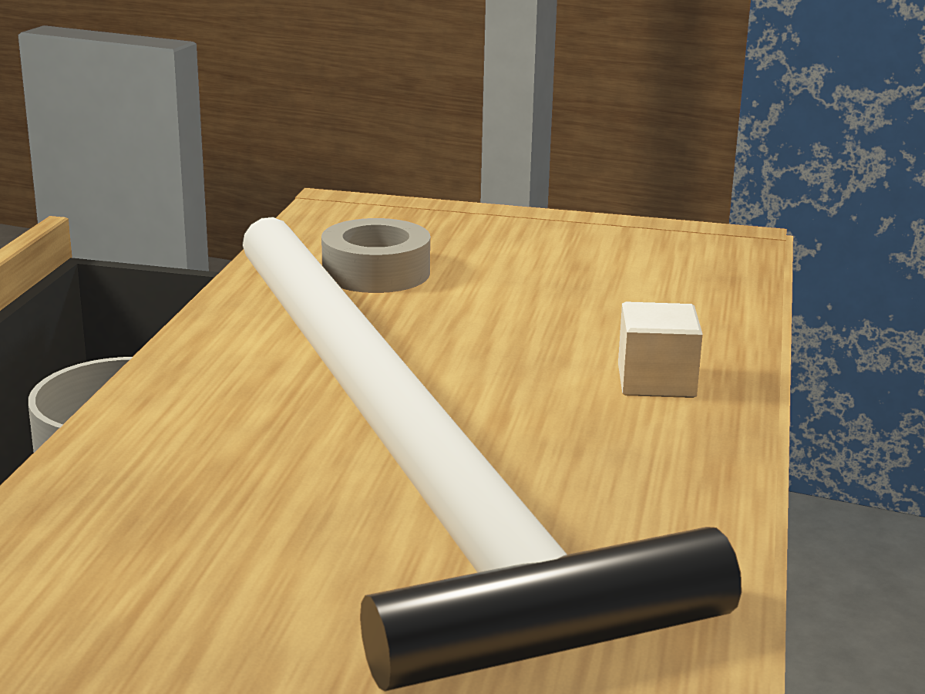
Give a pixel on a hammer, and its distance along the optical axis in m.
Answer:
(482, 519), 0.450 m

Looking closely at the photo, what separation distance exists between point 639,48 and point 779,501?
3251 mm

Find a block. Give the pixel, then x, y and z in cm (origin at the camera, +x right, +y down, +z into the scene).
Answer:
(660, 349), at (7.8, 0.1, 57.5)

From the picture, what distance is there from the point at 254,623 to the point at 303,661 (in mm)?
25

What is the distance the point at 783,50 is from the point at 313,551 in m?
2.463

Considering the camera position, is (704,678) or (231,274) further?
(231,274)

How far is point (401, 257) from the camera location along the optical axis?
0.678m

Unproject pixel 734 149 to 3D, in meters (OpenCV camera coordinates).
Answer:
(0.680, -0.495, 3.655)

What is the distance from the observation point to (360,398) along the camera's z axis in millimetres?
544

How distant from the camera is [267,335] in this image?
0.634 meters

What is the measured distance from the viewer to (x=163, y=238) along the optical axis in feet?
8.452

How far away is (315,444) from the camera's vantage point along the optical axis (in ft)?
1.779

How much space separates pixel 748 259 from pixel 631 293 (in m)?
0.080

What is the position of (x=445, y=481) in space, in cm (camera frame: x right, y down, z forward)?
(-0.5, 4.4, 47.4)

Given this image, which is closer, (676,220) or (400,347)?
(400,347)

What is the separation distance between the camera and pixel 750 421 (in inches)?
22.31

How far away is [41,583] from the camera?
455mm

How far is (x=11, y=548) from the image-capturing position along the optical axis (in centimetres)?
47.3

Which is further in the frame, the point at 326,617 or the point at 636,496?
the point at 636,496
